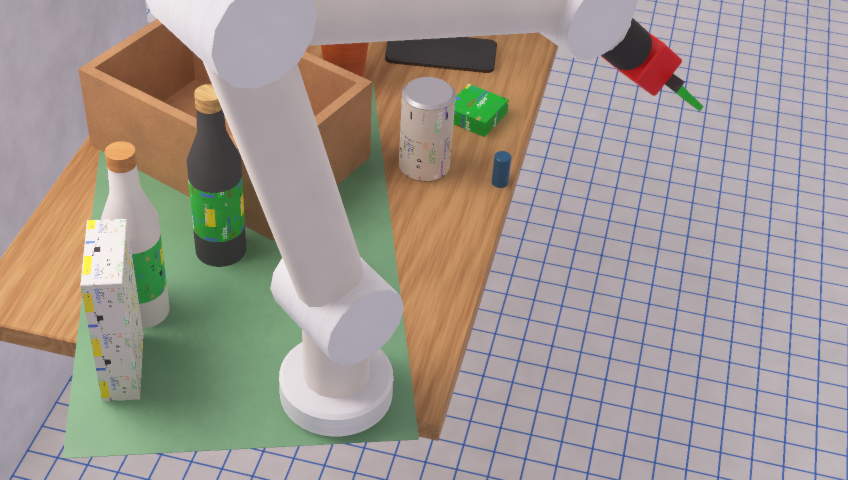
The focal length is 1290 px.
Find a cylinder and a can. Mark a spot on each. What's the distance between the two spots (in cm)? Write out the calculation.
Cylinder: at (501, 169), depth ~ 162.2 cm
Can: at (426, 128), depth ~ 158.3 cm
Gap in the image plane ~ 10.6 cm
Depth gap = 162.2 - 158.3 = 3.9 cm
Straight-line distance = sqrt(gap in the image plane**2 + depth gap**2) = sqrt(10.6**2 + 3.9**2) = 11.3 cm
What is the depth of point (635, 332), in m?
2.581
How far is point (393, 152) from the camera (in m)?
1.687
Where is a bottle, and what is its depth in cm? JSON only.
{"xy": [215, 186], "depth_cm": 143.0}
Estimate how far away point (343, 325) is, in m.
1.228
